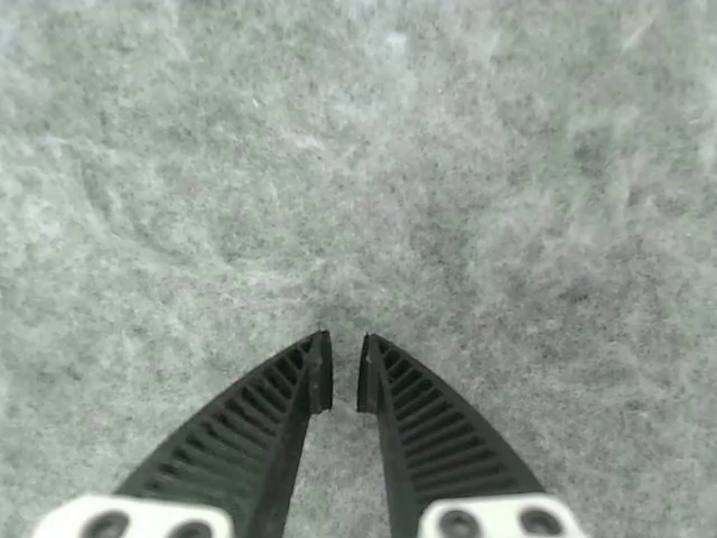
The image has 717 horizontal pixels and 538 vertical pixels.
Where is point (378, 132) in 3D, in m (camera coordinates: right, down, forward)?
(0.006, -0.032, 0.128)

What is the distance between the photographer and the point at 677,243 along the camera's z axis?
0.450 feet

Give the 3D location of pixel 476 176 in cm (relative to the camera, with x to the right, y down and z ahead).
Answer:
(3.2, -2.2, 13.1)

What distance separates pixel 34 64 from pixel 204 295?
0.219ft

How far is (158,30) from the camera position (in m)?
0.121

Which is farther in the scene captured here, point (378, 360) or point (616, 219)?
point (616, 219)

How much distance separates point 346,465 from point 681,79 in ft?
0.438

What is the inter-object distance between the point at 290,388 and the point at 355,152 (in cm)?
6.0

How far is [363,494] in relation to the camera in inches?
5.19

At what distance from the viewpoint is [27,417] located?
0.123 m

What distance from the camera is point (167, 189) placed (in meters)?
0.123

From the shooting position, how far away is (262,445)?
9.0 cm

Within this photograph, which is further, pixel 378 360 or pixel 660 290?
pixel 660 290

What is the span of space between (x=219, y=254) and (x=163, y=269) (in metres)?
0.014

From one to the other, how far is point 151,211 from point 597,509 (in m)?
0.141

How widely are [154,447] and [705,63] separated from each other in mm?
173

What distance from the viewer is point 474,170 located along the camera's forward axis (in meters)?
0.131

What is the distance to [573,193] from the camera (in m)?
0.133

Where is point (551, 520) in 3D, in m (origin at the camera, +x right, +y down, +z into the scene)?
(0.029, 0.038, 0.074)

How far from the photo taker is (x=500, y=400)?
135mm
